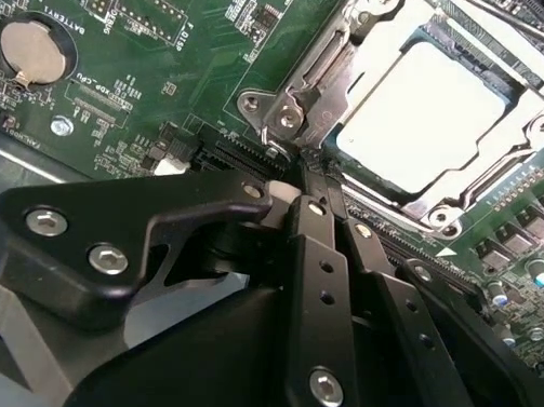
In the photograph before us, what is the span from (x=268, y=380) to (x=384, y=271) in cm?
5.2

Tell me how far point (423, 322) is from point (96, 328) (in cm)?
6.3

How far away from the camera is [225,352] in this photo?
0.227ft

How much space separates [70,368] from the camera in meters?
0.06

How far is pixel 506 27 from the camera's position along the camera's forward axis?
0.12m

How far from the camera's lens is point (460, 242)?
0.17m

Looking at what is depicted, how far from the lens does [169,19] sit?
132mm

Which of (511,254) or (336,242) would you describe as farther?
(511,254)

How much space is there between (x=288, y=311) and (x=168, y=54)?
0.10m

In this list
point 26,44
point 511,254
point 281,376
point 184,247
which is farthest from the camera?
point 511,254

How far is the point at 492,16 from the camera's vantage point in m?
0.12

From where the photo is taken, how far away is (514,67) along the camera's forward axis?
0.428ft

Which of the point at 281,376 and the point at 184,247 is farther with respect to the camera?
the point at 184,247

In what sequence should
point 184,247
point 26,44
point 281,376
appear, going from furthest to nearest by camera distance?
point 26,44
point 184,247
point 281,376

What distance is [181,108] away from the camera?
0.488 ft

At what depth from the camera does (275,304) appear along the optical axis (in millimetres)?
84

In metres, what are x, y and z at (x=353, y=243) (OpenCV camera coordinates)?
(0.022, 0.011, 0.116)

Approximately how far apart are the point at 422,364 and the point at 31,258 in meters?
0.07

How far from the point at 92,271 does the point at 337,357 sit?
0.04 metres

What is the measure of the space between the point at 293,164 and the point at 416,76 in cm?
5.0

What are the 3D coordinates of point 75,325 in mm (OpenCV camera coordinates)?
(-31, 19, 69)

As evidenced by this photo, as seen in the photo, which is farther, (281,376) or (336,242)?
(336,242)

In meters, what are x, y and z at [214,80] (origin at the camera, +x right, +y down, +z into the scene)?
(-0.019, -0.041, 0.142)
